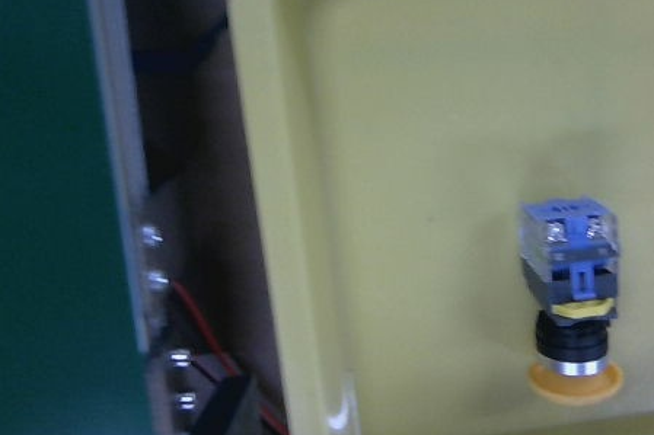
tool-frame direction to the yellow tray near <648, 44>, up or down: Up
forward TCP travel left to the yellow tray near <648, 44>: 12 cm
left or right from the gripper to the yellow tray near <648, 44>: Right
